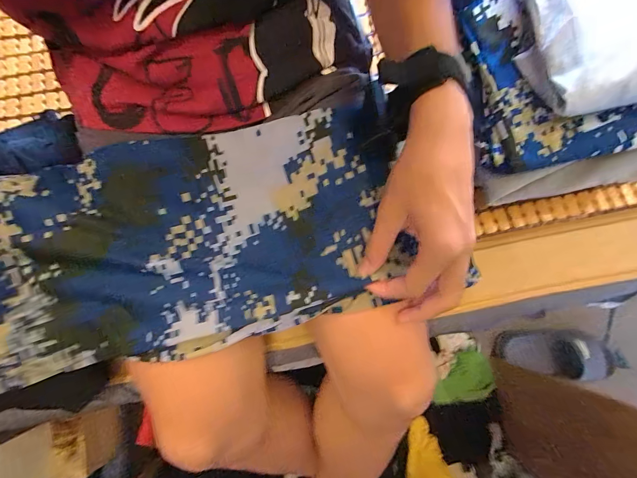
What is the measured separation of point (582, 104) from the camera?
0.908 feet

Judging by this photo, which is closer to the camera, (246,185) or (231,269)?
(231,269)

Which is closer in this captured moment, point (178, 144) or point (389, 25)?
point (389, 25)

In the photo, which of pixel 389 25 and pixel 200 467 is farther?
pixel 200 467

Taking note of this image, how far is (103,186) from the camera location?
30.0cm

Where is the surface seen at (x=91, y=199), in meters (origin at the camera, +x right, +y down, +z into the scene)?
(-0.217, -0.037, 0.301)

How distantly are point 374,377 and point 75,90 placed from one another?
0.422 metres

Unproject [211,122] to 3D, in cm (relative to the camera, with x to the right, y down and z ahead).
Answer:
(-10.7, -11.7, 31.6)

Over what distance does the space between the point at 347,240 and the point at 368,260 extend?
0.029 m

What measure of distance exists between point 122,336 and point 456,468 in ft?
2.436

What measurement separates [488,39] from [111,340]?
46.2 cm

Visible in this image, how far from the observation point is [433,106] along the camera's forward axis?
23.2 centimetres

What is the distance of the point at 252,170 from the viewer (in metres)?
0.317

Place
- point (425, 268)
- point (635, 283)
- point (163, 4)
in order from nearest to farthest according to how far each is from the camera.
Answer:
1. point (425, 268)
2. point (163, 4)
3. point (635, 283)

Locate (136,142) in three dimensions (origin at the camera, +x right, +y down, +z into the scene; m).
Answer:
(-0.178, -0.094, 0.309)

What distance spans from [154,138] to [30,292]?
18.2 centimetres

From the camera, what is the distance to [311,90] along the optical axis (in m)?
0.318

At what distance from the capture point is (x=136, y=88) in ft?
1.005

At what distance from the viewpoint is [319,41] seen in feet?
1.046

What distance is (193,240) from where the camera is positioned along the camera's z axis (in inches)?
11.99

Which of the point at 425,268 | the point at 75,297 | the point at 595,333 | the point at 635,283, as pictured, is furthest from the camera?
the point at 595,333

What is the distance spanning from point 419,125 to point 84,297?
332 millimetres

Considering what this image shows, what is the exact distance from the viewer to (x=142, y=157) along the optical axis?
0.306 m
